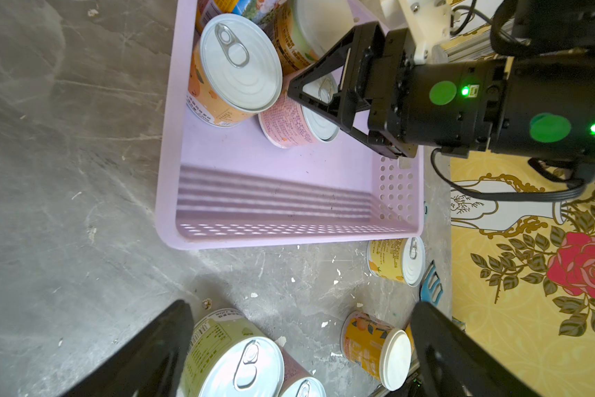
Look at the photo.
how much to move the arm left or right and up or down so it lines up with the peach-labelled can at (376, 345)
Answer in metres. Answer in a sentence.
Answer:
In its own frame, the gripper should go toward the peach-labelled can at (376, 345) by 0.102 m to the right and 0.226 m down.
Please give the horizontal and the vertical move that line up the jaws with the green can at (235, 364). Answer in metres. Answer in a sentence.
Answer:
Aligning the claw with the green can at (235, 364) in the tool frame takes 0.049 m to the left and 0.114 m down.
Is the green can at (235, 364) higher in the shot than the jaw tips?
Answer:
No.
